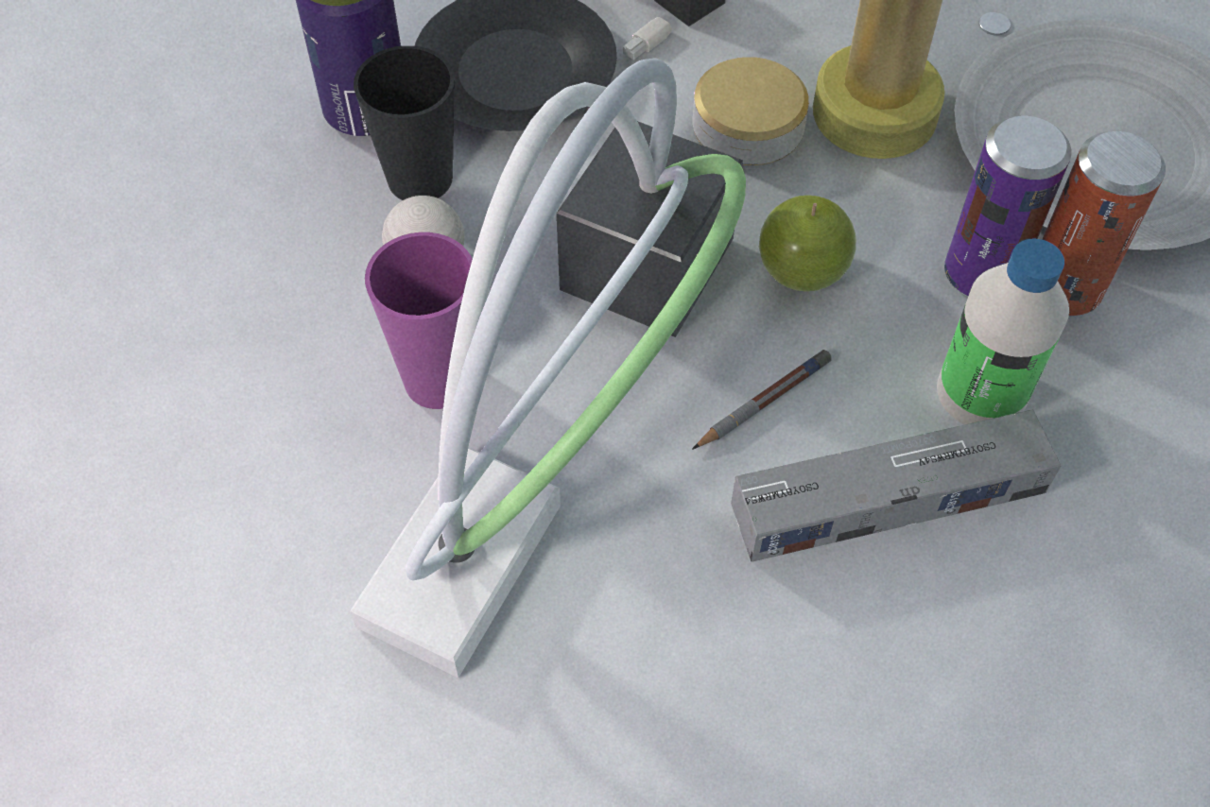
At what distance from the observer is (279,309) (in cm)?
96.1

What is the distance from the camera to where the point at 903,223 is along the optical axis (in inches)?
39.50

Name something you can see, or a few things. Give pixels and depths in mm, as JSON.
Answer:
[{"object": "pen", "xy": [766, 398], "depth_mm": 911}, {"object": "coin", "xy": [994, 24], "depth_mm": 1112}]

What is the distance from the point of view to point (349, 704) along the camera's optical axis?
31.81 inches

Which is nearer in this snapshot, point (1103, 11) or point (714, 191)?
point (714, 191)

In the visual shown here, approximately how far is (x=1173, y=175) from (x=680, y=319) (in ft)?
1.609

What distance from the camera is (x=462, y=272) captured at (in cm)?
85.8

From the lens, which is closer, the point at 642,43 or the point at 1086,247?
the point at 1086,247

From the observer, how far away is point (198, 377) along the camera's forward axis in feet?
3.053

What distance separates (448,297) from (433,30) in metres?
0.301

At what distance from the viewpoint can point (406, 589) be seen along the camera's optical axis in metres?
0.817

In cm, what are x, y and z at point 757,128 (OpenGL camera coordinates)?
(11.1, 20.0, -100.6)

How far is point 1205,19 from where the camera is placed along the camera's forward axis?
1118mm

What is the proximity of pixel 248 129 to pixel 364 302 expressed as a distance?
0.634 feet

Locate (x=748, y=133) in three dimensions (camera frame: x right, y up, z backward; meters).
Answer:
(0.104, 0.196, -1.004)

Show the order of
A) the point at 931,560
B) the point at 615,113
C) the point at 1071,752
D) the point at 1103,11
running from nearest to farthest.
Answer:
1. the point at 615,113
2. the point at 1071,752
3. the point at 931,560
4. the point at 1103,11

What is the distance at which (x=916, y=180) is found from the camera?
1026 mm

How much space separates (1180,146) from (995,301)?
32.0 centimetres
